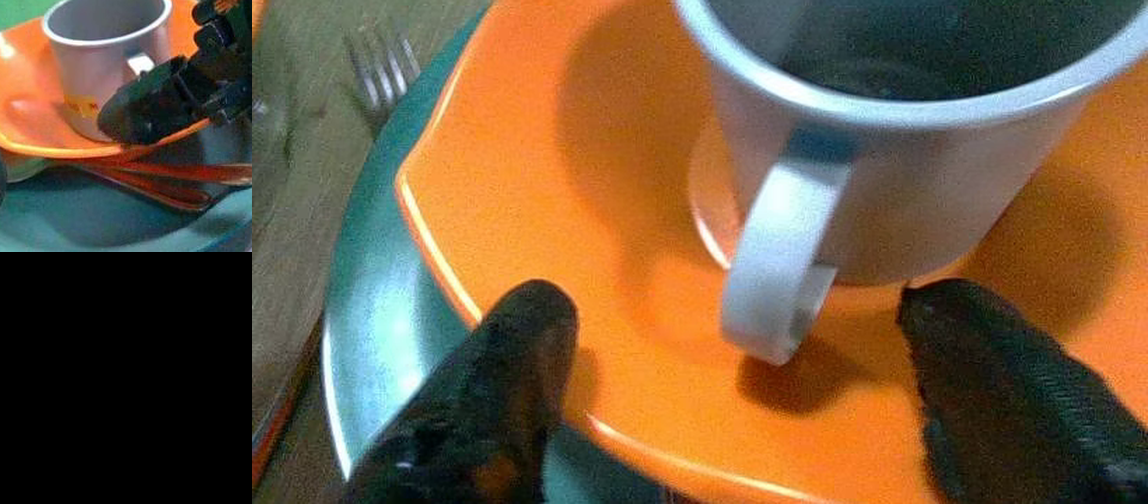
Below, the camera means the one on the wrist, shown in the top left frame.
- Which is the more faraway one, the spot at (248, 20) or the teal dish at (114, 227)? Tell me briefly.
- I'd go with the teal dish at (114, 227).
- What's the distance between the teal dish at (114, 227) and the spot at (248, 20)? No need to be exact. Tell me briefly.
- My estimate is 14 centimetres.
- Can you tell me which is farther away, the spot at (81, 22) or the spot at (159, 192)? Tell me briefly.
- The spot at (81, 22) is further away.
- Which of these is closer to the viewer: the spot at (147, 246) or the spot at (250, 133)? Tell me briefly.
- the spot at (147, 246)
